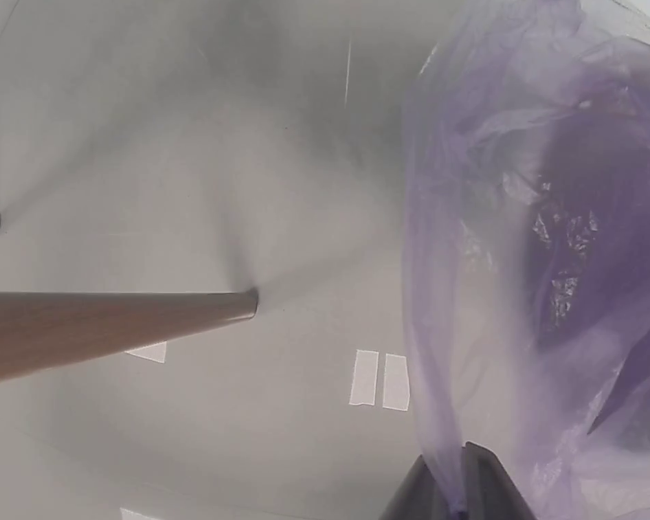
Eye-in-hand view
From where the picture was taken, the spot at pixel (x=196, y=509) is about 15.2 in away.
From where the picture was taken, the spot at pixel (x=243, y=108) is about 15.2 in away.
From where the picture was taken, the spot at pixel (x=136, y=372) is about 15.4 in away.
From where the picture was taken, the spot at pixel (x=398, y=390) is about 14.3 in away.
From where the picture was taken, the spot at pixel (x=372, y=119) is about 14.6 in away.
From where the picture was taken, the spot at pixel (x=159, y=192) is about 15.5 in away.
